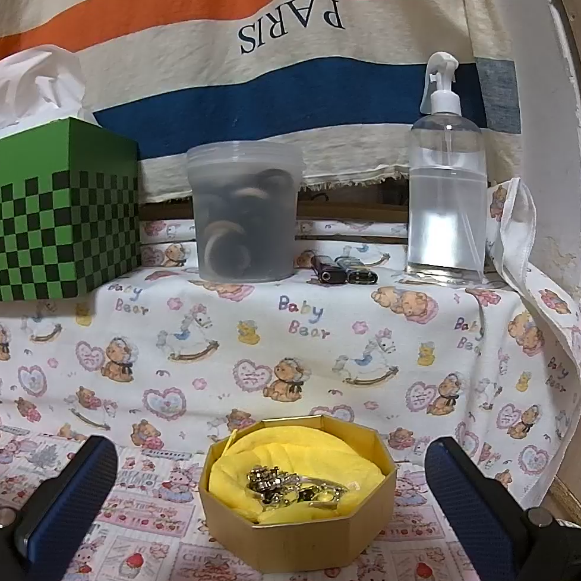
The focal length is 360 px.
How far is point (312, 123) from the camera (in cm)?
27.6
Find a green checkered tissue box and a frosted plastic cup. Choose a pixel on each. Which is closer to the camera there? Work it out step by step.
Green checkered tissue box: pixel (32, 212), depth: about 21.1 cm
Frosted plastic cup: pixel (243, 185), depth: about 24.3 cm
Comparison: 21.1 < 24.3
Answer: green checkered tissue box
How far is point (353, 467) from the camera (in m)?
0.23
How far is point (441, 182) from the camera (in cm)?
26.4
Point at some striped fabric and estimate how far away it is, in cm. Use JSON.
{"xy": [230, 35], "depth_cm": 27.1}
